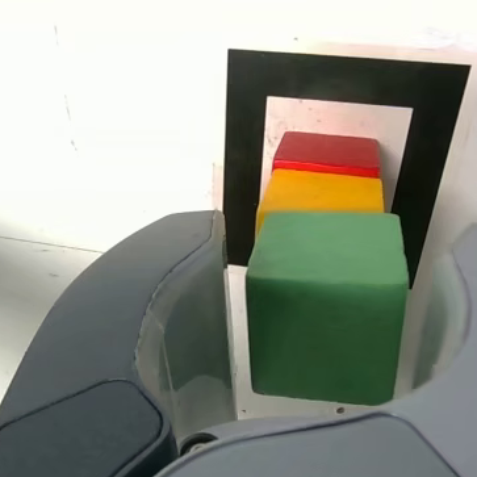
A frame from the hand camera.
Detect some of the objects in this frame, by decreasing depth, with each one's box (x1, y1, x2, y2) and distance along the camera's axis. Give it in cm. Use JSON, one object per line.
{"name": "red block", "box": [272, 131, 380, 177], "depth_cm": 20.3}
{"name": "yellow block", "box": [256, 170, 385, 233], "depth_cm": 18.4}

